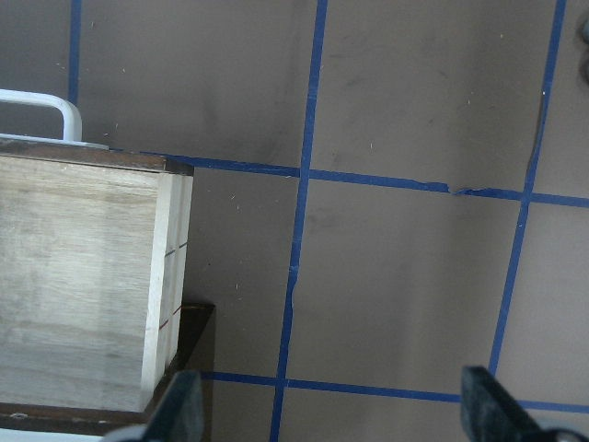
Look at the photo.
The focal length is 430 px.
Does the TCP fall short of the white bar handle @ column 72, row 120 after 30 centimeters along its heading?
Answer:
no
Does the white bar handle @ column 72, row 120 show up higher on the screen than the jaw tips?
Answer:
yes
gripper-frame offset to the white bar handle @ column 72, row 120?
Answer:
169 millimeters left; 114 millimeters up; 146 millimeters forward
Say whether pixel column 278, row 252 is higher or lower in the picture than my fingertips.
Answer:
higher
